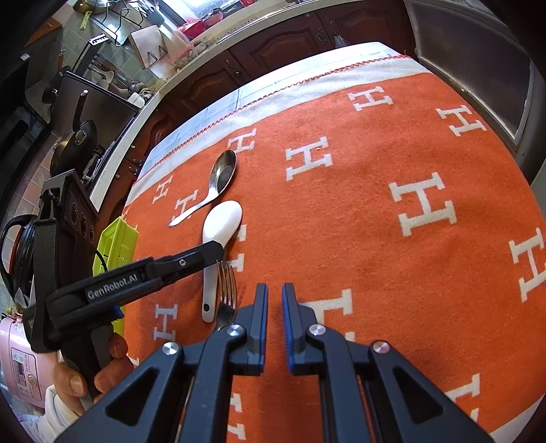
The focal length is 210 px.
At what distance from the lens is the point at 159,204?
306mm

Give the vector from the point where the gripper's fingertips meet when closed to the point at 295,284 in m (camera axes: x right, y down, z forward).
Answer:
(0.014, -0.001, 0.017)

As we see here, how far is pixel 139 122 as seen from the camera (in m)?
0.54

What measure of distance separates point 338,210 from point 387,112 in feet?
0.42

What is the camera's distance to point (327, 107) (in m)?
0.21

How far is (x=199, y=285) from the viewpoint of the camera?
19.1 centimetres

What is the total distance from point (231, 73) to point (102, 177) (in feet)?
2.01

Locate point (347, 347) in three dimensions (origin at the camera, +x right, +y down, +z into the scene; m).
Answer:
(0.029, 0.044, 0.069)

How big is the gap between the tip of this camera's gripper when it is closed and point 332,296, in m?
0.04

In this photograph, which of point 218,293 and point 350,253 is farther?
point 218,293

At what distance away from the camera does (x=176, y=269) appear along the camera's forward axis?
0.14 meters

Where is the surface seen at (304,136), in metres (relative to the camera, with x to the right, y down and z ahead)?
(0.033, -0.106, 0.203)

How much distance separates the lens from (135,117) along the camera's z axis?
585 mm

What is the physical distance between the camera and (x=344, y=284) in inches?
5.08

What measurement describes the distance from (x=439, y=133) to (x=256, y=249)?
0.660 ft

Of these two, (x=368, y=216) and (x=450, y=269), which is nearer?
(x=450, y=269)

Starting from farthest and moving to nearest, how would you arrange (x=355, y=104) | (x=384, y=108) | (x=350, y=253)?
(x=355, y=104), (x=384, y=108), (x=350, y=253)

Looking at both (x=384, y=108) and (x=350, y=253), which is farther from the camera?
(x=384, y=108)

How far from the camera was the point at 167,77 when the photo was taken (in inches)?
29.19

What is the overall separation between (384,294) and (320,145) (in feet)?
0.48

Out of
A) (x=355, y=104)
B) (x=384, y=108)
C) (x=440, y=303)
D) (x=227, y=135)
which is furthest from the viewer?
(x=227, y=135)

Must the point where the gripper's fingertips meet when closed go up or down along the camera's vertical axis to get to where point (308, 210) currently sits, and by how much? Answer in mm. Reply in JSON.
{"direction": "up", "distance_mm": 56}

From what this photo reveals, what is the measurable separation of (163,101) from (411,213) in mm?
966

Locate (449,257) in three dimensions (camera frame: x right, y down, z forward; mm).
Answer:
(113, 14, 99)

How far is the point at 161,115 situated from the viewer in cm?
65.8

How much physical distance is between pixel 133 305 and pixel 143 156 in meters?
0.54

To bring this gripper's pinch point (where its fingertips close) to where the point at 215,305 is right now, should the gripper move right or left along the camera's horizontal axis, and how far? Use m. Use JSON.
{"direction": "left", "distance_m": 0.053}
